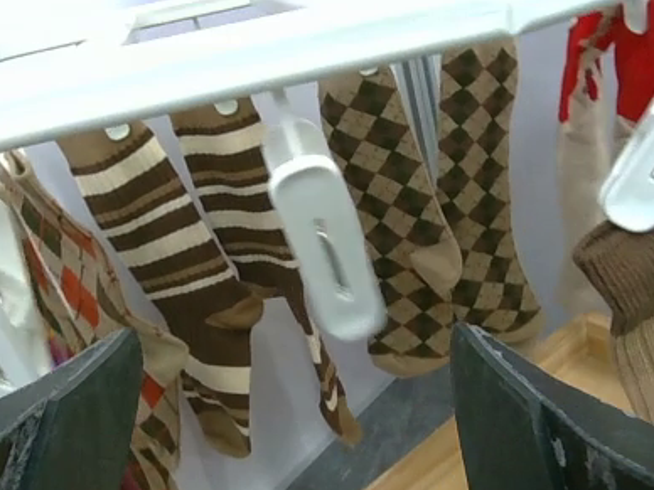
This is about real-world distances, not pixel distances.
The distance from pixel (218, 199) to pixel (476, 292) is 9.5 inches.
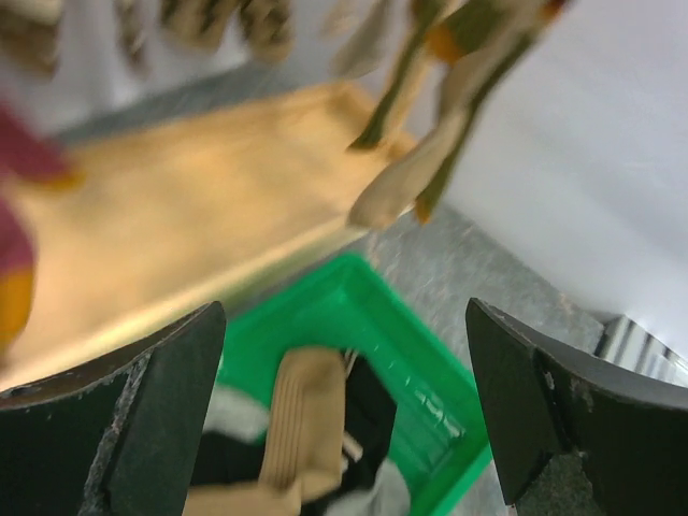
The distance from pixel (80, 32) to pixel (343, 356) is 19.1 inches.
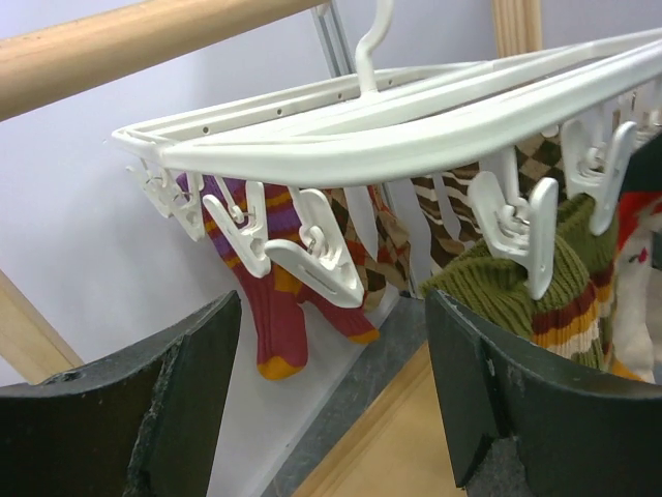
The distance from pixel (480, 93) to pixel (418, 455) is 19.3 inches.
